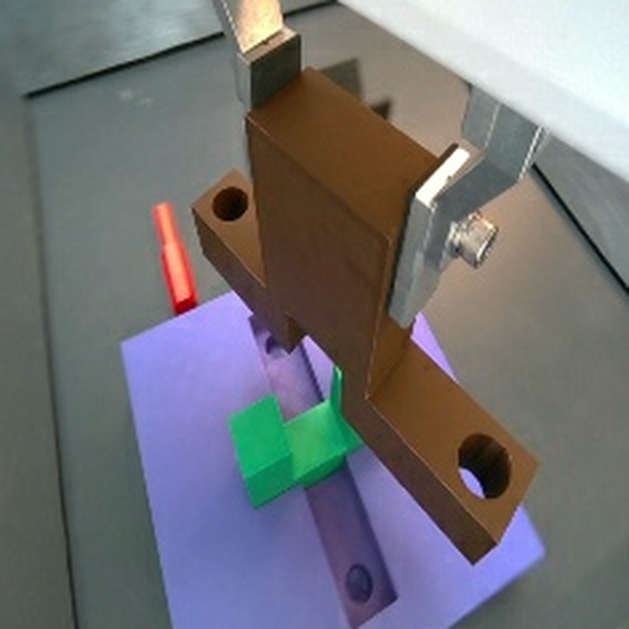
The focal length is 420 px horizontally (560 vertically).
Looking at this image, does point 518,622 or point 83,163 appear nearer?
point 518,622

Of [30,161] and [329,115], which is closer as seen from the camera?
[329,115]

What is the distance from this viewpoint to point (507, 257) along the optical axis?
0.438 m

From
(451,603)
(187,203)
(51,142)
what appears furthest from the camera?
(51,142)

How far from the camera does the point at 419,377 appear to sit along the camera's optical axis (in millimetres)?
188

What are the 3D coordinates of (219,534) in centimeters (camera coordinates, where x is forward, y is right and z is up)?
(27.2, -6.2, -10.8)

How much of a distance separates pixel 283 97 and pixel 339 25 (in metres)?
0.520

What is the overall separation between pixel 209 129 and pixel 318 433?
1.120 feet

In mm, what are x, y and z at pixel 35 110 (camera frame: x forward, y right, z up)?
(511, -349, 192)

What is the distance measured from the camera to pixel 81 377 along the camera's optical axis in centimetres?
37.2

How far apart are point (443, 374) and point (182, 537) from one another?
0.188m

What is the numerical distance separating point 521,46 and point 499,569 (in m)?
0.271

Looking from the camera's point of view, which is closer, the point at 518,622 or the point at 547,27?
the point at 547,27

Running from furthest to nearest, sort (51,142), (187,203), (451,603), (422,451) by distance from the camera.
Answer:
(51,142) > (187,203) > (451,603) > (422,451)

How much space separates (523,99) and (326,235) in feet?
0.266

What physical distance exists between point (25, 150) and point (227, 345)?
33.8 centimetres

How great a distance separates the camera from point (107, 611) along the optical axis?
11.80 inches

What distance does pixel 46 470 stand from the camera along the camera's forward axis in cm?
32.4

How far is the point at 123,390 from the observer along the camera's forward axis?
0.368 m

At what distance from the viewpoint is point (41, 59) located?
513 mm

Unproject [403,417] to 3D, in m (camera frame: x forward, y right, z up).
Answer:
(0.180, 0.038, -0.033)

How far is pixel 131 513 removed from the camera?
32.7cm

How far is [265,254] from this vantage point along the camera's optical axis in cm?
18.7
